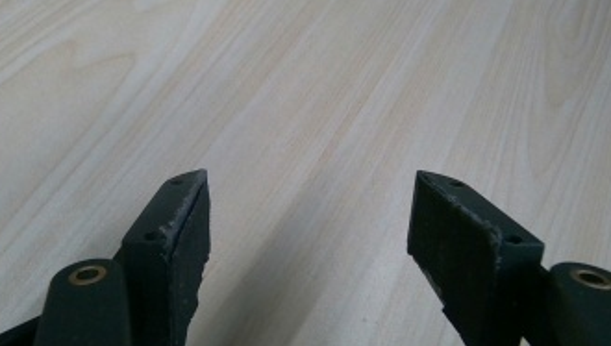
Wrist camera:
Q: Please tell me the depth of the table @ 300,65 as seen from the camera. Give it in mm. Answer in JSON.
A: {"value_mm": 174}
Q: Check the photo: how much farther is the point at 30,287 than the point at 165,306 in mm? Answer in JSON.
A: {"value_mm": 47}
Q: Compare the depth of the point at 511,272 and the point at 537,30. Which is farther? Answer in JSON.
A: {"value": "point at 537,30"}
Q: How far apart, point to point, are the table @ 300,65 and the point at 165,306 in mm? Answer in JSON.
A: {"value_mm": 129}
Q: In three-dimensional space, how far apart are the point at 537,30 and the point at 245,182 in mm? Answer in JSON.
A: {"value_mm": 184}
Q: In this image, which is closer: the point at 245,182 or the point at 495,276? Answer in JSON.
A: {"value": "point at 495,276"}
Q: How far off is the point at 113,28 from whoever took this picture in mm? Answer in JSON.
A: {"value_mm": 158}
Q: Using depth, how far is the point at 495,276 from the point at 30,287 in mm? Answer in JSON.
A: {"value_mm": 125}
